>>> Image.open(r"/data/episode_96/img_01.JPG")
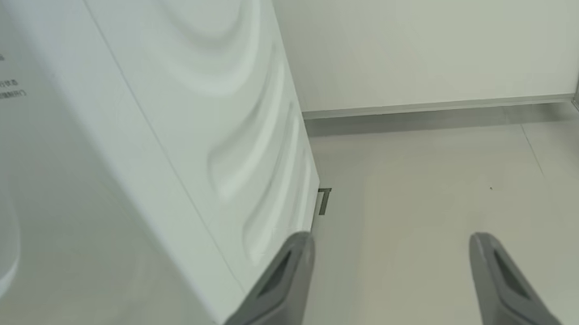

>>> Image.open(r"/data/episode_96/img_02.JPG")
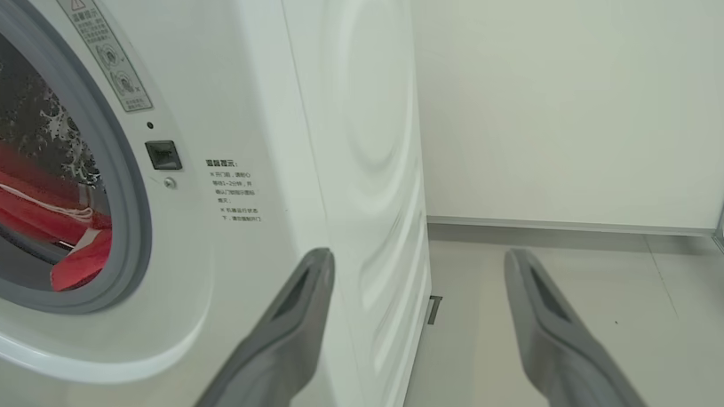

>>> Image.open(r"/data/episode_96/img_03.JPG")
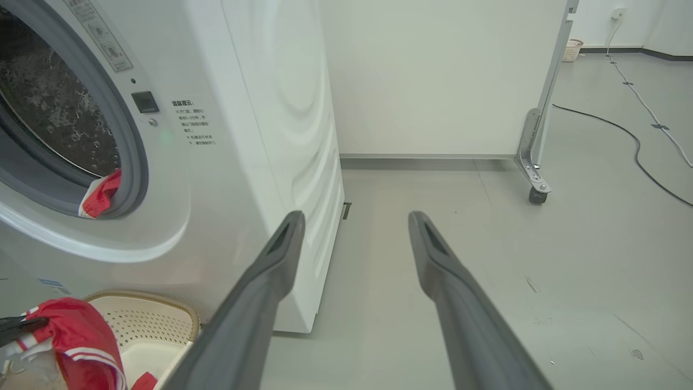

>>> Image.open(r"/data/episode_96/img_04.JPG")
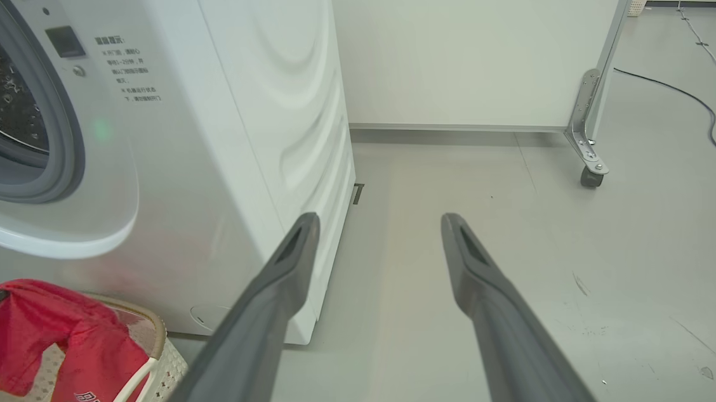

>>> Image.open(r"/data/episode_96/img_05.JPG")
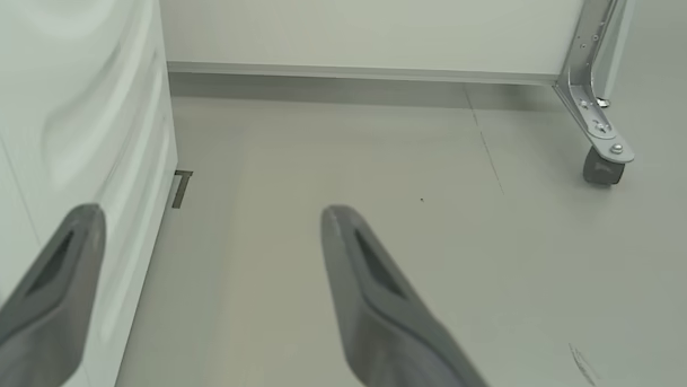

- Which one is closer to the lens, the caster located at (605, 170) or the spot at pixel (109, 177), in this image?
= spot at pixel (109, 177)
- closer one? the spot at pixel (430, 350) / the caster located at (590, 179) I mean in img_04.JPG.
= spot at pixel (430, 350)
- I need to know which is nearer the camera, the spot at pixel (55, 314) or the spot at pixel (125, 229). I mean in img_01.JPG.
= spot at pixel (125, 229)
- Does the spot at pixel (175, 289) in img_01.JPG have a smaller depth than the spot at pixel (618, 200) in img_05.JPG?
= yes
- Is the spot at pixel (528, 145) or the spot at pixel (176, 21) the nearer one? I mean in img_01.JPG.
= spot at pixel (176, 21)
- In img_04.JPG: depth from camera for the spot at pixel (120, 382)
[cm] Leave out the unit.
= 37.2
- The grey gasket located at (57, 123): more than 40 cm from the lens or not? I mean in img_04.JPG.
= no
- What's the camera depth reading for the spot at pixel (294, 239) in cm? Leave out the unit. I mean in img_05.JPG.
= 72.7
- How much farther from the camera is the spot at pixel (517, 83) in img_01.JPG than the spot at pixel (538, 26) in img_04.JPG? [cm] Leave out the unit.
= 11.5
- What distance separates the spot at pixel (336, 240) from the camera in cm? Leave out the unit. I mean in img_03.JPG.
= 75.4
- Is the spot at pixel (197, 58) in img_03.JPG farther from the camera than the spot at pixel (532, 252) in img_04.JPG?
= no
